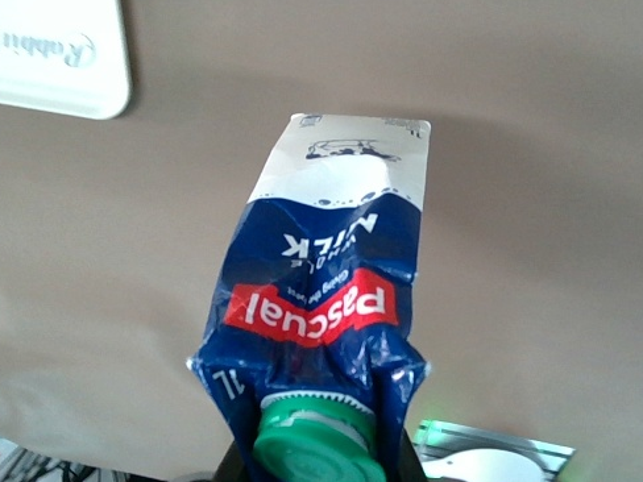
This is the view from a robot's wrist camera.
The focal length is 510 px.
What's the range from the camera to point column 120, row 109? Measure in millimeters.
429

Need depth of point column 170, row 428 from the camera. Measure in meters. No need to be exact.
0.70

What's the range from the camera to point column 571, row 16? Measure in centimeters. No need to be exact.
34

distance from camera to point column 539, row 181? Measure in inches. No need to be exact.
16

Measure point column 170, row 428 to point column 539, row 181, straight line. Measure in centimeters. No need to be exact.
57

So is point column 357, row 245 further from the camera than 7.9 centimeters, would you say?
Yes

